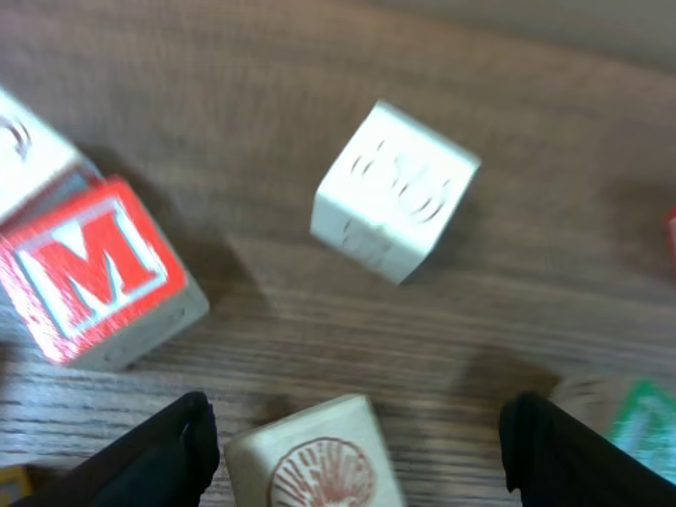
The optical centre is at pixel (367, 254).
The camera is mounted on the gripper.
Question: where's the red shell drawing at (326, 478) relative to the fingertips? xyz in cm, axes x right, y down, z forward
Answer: [-0.6, 0.9, -0.8]

